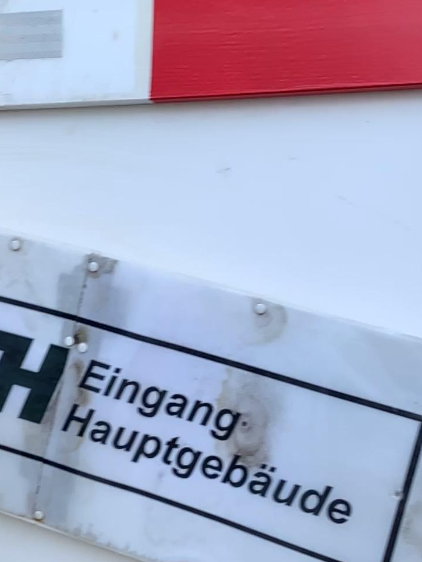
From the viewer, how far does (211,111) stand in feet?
3.25

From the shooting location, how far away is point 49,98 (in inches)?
39.9

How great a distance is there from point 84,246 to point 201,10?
0.28 meters

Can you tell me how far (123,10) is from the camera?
99cm

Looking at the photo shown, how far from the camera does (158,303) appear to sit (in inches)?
37.2

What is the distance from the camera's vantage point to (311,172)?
37.6 inches

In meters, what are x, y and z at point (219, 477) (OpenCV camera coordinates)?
(0.01, 0.20, 0.94)

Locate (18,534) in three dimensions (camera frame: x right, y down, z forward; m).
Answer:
(-0.21, 0.28, 1.02)

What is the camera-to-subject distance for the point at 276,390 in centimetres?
92

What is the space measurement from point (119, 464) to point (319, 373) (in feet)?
0.76

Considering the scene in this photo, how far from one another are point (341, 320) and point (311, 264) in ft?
0.26

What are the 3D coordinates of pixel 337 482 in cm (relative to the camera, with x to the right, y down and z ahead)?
(12, 20, 90)

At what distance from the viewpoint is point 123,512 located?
0.96 meters

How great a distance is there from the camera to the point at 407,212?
929 millimetres

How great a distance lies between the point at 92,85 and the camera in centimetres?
100
